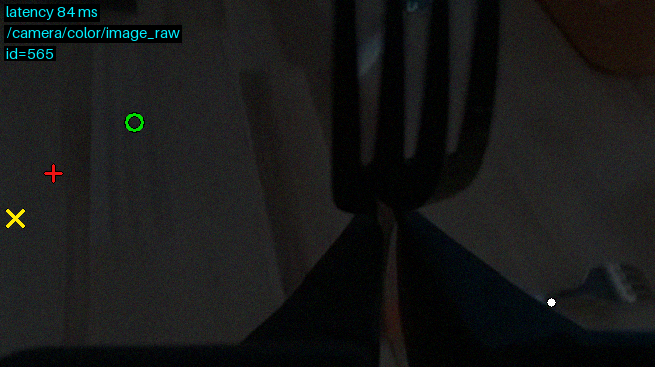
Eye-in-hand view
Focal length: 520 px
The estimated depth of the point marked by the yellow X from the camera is 25.2 cm.
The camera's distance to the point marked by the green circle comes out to 29.7 cm.
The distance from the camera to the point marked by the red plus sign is 26.9 cm.
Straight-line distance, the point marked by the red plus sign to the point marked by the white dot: 27.1 cm.
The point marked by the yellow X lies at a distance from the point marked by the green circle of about 7.9 cm.
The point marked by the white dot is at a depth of 28.1 cm.
